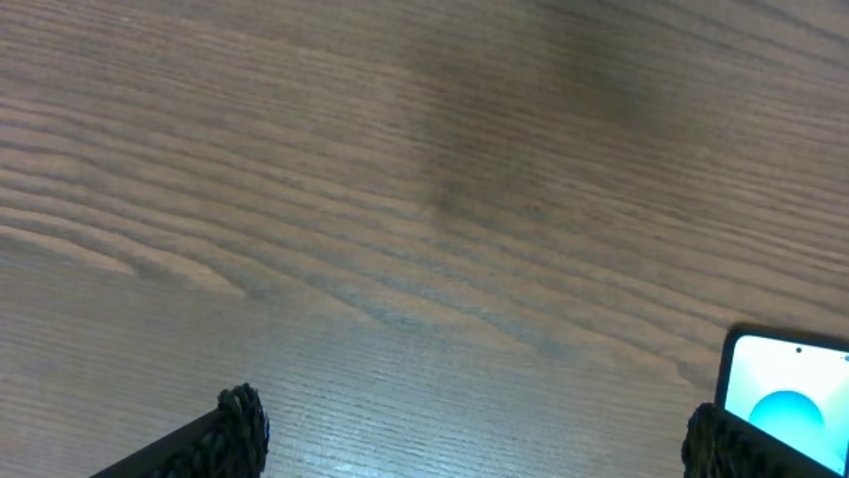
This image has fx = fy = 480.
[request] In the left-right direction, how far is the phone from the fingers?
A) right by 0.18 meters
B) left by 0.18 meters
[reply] A
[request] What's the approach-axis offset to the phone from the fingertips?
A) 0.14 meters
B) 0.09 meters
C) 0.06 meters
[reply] A
